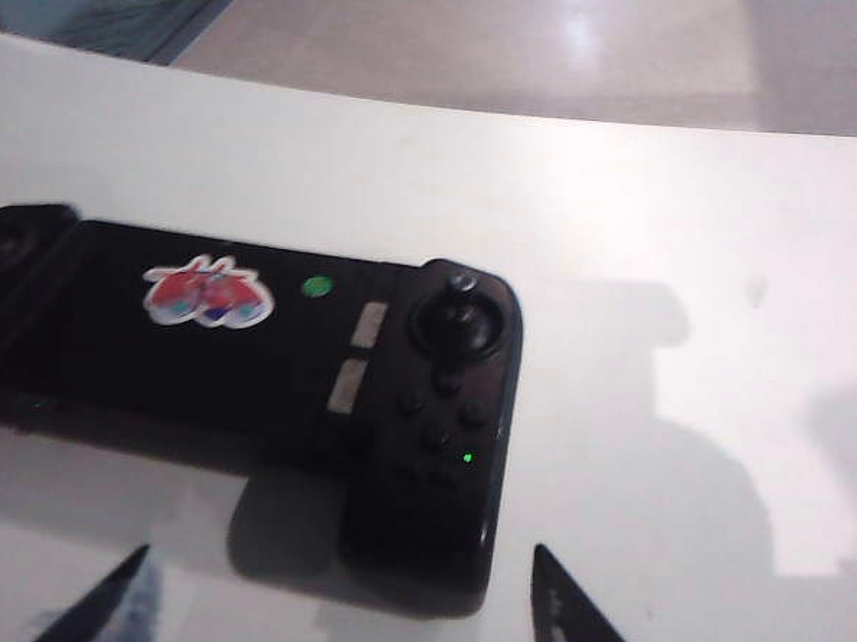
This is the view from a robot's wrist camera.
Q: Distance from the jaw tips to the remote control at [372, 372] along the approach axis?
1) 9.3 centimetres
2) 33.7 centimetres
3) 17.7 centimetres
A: 1)
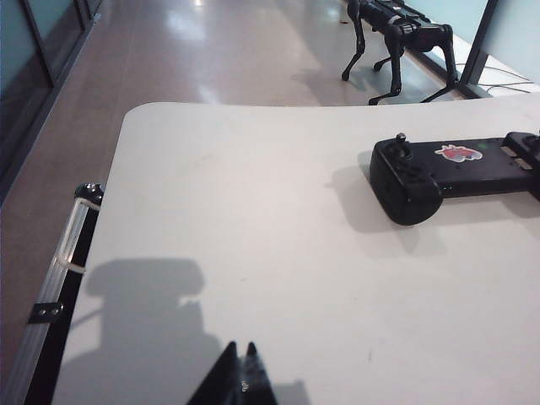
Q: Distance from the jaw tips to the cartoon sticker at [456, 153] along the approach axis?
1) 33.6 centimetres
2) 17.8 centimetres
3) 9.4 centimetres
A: 1)
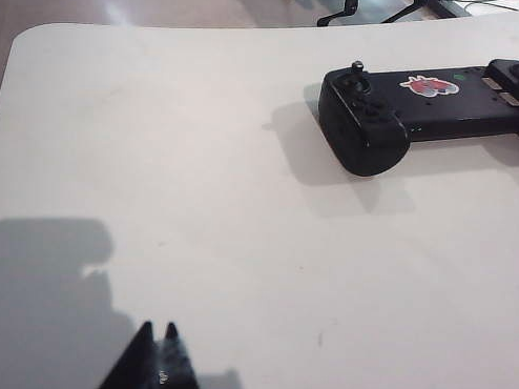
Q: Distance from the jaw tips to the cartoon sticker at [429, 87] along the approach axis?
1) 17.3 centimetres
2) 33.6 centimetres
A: 2)
